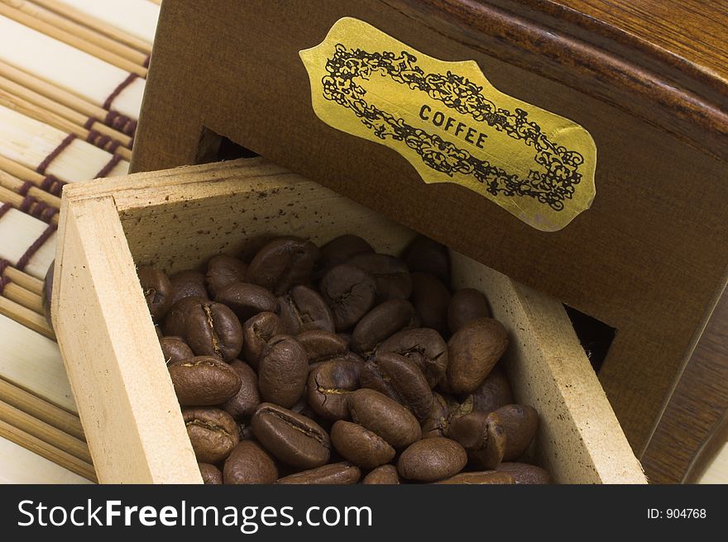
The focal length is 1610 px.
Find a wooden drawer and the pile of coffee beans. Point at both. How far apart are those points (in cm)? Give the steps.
Wooden drawer: at (226, 225), depth: about 24.7 cm
Pile of coffee beans: at (340, 367), depth: about 23.3 cm
Difference across the image: about 2.8 cm
Depth difference = 24.7 - 23.3 = 1.4 cm
Total distance = sqrt(difference across the image^2 + depth difference^2) = sqrt(2.8^2 + 1.4^2) = 3.1 cm
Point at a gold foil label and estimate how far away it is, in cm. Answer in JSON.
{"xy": [453, 124], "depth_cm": 22.5}
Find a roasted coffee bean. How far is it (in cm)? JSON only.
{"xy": [326, 475], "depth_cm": 21.8}
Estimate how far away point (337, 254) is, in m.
0.255
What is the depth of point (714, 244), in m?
0.221
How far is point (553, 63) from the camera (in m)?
0.213
